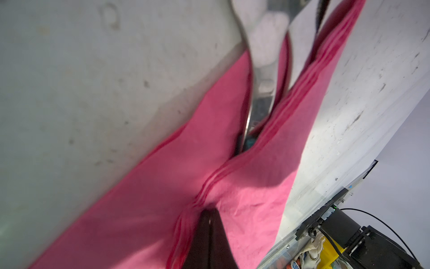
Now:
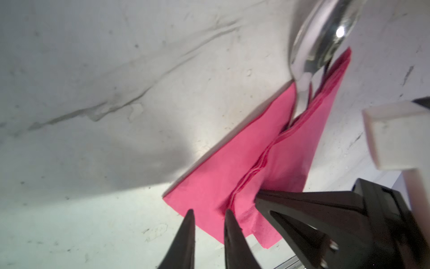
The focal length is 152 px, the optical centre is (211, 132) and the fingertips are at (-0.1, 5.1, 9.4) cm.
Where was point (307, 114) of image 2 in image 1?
[287, 108]
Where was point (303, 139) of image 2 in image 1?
[281, 149]
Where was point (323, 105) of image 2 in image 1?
[317, 84]
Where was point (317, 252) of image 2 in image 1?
out of view
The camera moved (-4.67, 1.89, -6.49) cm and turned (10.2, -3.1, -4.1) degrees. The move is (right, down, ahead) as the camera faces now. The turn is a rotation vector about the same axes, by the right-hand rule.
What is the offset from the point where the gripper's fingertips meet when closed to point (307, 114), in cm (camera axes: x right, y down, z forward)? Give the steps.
Same point in image 1: (287, 108)
Lens distortion: small
With the camera's turn undone = (287, 108) rotated by (-10.2, 3.1, 4.1) degrees = (297, 141)
Disparity in y = 141 - 114 = 27 px
Pixels from centre = 141 - 132 = 9 px
Depth = (focal length * move down - pixels from centre * move ahead) / disparity = (152 * 1.89 - 9 * (-6.49)) / 27 = (287.28 - (-58.41)) / 27 = 345.69 / 27 = 12.8 cm
Right of the camera = (x - centre x) * depth / focal length = (307 - 211) * 12.8 / 152 = 8.1 cm
Down from the camera = (y - centre y) * depth / focal length = (114 - 132) * 12.8 / 152 = -1.5 cm
Offset = (right, down, depth) - fingertips = (8.1, -1.5, 12.8) - (-0.1, 5.1, 9.4) = (8.2, -6.6, 3.4) cm
Between the fingers? no
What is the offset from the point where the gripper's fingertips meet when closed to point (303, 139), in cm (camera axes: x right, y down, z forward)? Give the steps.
Same point in image 1: (281, 149)
Lens distortion: small
With the camera's turn undone = (281, 149) rotated by (-10.2, 3.1, 4.1) degrees = (292, 184)
Disparity in y = 184 - 139 = 45 px
Pixels from centre = 184 - 132 = 52 px
Depth = (focal length * move down - pixels from centre * move ahead) / disparity = (152 * 1.89 - 52 * (-6.49)) / 45 = (287.28 - (-337.48)) / 45 = 624.76 / 45 = 13.9 cm
Right of the camera = (x - centre x) * depth / focal length = (303 - 211) * 13.9 / 152 = 8.4 cm
Down from the camera = (y - centre y) * depth / focal length = (139 - 132) * 13.9 / 152 = 0.6 cm
Offset = (right, down, depth) - fingertips = (8.4, 0.6, 13.9) - (-0.1, 5.1, 9.4) = (8.5, -4.5, 4.5) cm
Between the fingers? no
